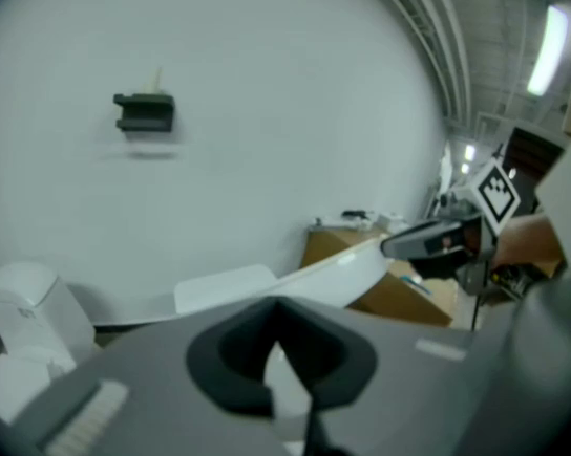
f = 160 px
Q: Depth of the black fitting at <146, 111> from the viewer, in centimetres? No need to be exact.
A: approx. 31 centimetres
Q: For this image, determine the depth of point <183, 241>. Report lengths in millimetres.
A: approx. 575 millimetres
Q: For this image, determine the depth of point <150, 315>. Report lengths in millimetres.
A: approx. 620 millimetres
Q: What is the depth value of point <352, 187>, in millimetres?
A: approx. 1021 millimetres
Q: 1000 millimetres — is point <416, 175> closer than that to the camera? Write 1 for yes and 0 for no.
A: 0
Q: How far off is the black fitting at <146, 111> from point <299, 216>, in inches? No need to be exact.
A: approx. 32 inches
